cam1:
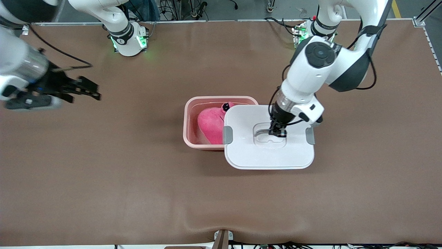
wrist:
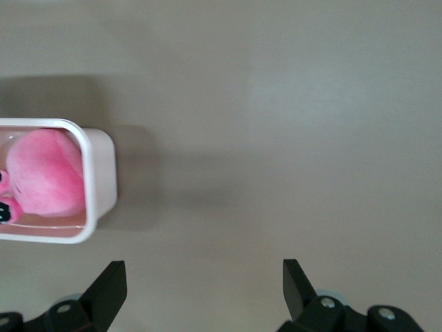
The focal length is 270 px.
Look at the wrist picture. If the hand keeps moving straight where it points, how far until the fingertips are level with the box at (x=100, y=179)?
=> about 36.0 cm
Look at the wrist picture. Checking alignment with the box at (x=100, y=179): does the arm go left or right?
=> left
